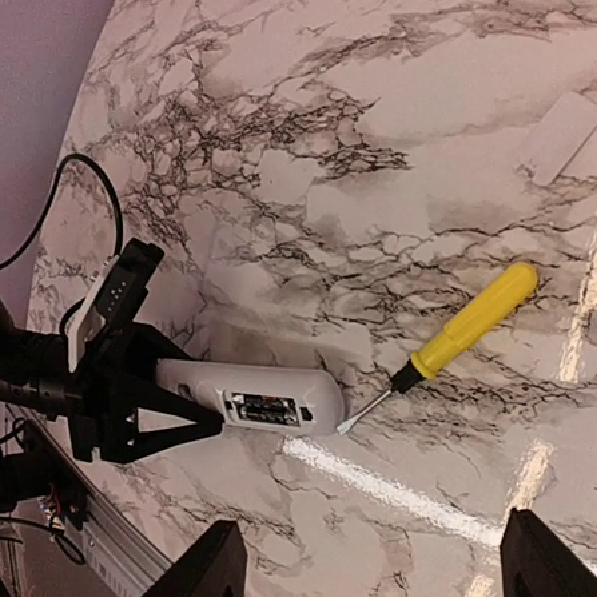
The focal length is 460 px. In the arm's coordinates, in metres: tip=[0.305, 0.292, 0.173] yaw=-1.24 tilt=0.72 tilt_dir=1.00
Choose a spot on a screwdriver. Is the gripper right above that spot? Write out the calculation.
Screwdriver: at (514, 285)
Spot straight below the gripper: (512, 421)
Offset right in the picture ≈ 0.005 m
Offset up in the picture ≈ 0.072 m
Picture right, in the arm's axes = (cos(yaw), sin(yaw)) = (cos(-1.24), sin(-1.24)) = (0.325, -0.946)
Picture up, in the arm's axes = (-sin(yaw), cos(yaw)) = (0.946, 0.325)
Move = offset right * picture right + offset up * picture up = 0.005 * (0.325, -0.946) + 0.072 * (0.946, 0.325) = (0.070, 0.019) m
Goal = tip + move = (0.305, 0.292) + (0.070, 0.019) = (0.375, 0.311) m
Distance to move = sqrt(0.070^2 + 0.019^2) = 0.073 m
Lined up (within 0.02 m)? 0.073 >= 0.02, so no
